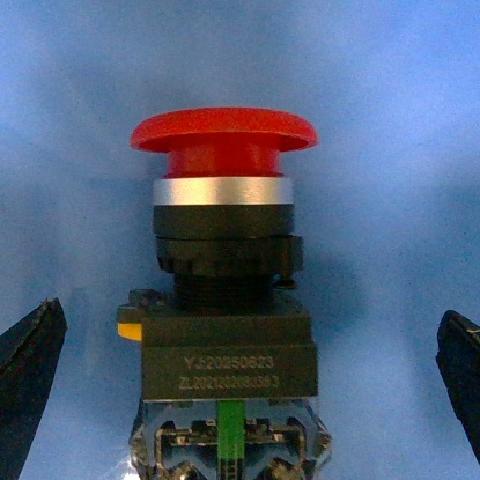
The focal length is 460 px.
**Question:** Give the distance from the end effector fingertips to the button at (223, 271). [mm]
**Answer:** 16

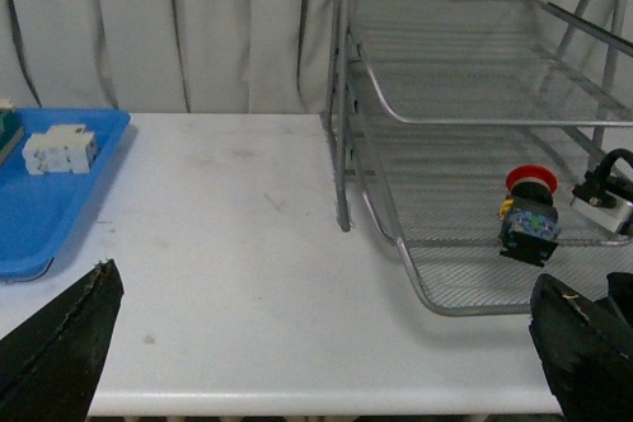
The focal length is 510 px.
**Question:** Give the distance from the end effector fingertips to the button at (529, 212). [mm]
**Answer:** 334

